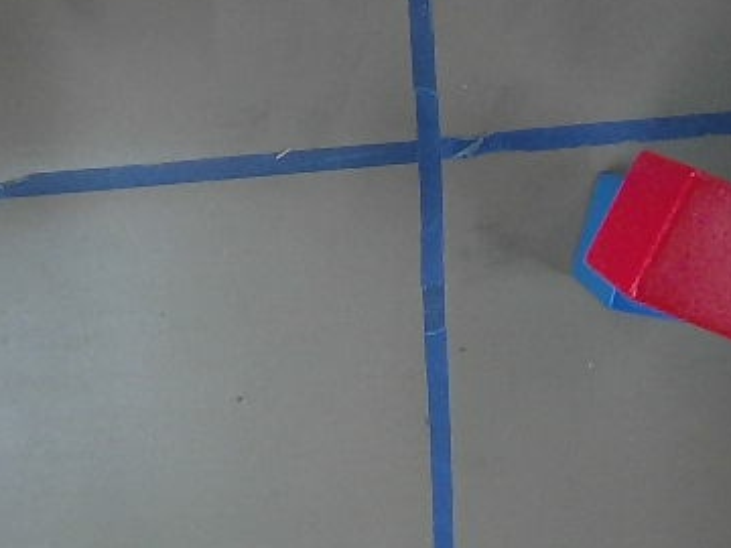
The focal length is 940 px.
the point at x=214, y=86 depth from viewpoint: 39.7 cm
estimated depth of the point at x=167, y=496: 44.8 cm
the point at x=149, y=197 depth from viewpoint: 40.7 cm
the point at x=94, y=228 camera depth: 40.9 cm
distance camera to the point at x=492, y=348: 44.1 cm
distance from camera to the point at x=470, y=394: 44.7 cm
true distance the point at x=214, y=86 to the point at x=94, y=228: 8.2 cm
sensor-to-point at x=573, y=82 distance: 41.1 cm
